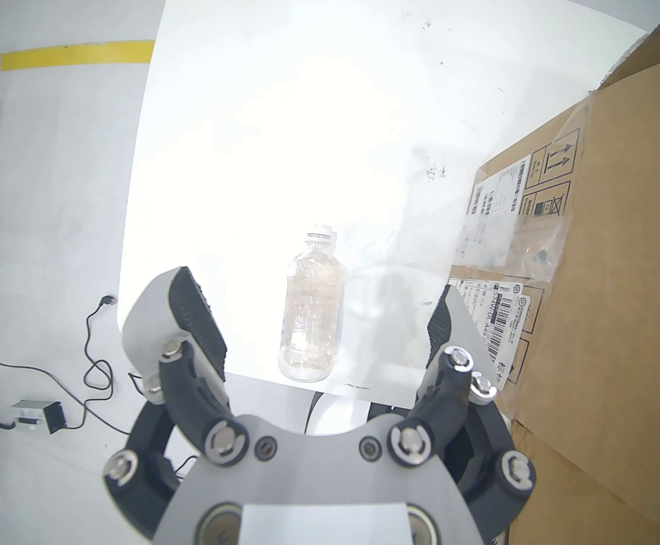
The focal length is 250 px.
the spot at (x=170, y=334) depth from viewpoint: 8 cm.
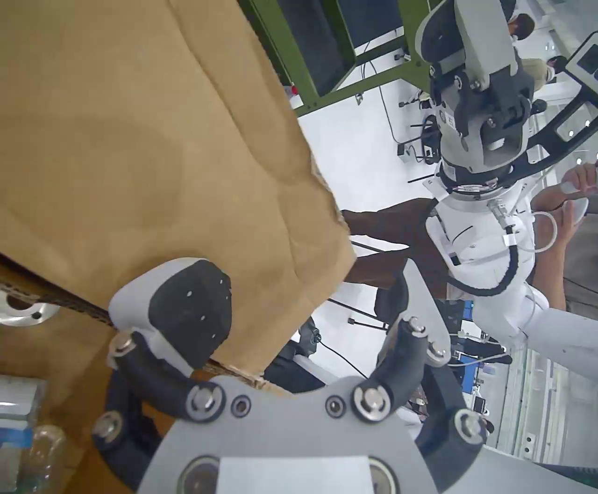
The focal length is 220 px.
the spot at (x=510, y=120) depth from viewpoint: 13 cm.
